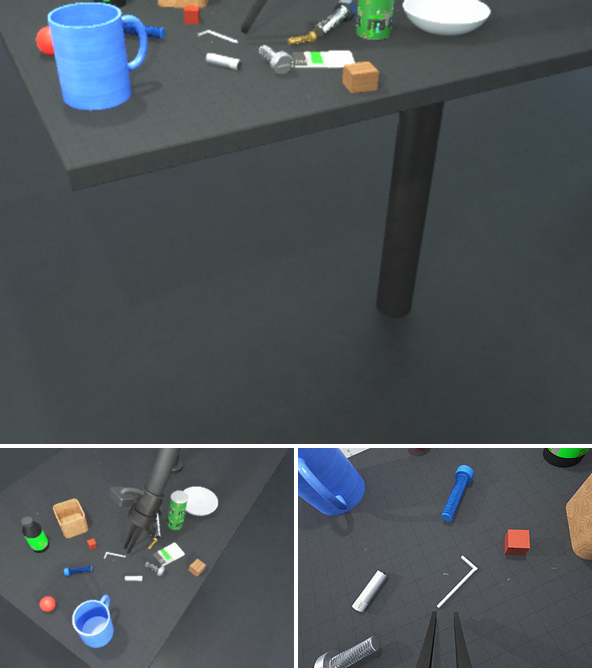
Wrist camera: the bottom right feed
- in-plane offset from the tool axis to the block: right by 0.078m, then up by 0.073m
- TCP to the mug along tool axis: 0.069m
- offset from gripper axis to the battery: left by 0.089m, then up by 0.015m
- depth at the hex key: 0.201m
